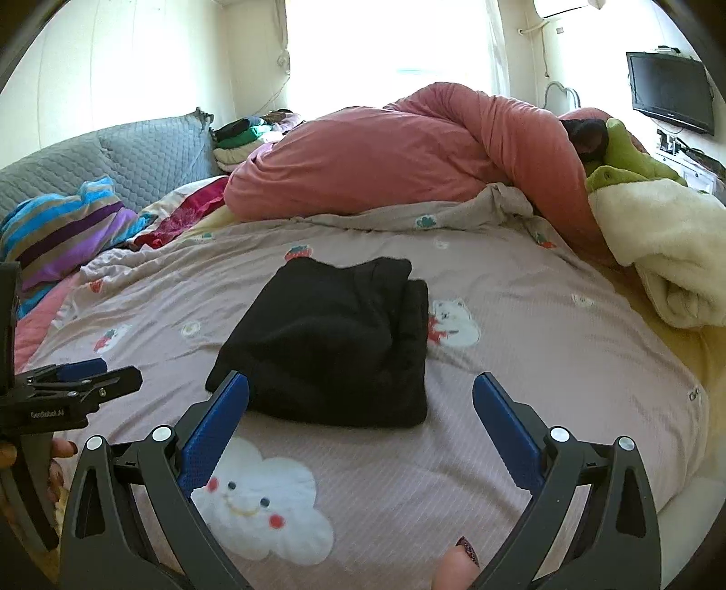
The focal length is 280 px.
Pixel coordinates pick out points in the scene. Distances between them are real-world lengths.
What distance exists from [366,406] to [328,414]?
33mm

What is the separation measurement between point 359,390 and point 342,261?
1.041ft

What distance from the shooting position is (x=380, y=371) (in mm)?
200

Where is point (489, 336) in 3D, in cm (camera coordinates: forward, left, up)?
(29.5, -14.8, -4.3)

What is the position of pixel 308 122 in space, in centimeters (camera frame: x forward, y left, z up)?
(59.7, 13.3, 44.7)

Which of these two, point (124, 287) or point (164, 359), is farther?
point (124, 287)

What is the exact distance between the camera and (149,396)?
25.3 centimetres

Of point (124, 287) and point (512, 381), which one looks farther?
point (124, 287)

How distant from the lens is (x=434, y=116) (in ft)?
1.87

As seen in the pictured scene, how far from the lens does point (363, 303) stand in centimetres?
28.2

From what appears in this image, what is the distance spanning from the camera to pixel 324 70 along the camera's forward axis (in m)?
2.06

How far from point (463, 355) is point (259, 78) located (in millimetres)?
3136

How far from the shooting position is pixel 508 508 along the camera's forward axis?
0.14m

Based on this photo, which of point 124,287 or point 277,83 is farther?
point 277,83

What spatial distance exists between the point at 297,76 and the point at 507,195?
2.72 metres

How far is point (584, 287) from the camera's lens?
32.2 cm

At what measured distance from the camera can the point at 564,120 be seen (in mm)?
365

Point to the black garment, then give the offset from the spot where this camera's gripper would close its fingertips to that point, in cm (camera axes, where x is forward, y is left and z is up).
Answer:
(331, 349), offset (9.9, 2.6, -0.6)
